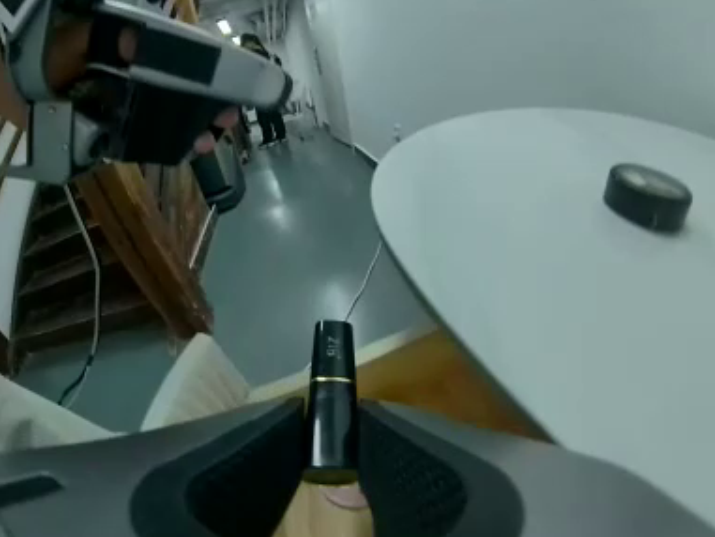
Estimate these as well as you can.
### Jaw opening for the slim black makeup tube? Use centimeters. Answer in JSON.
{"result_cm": 2.0}

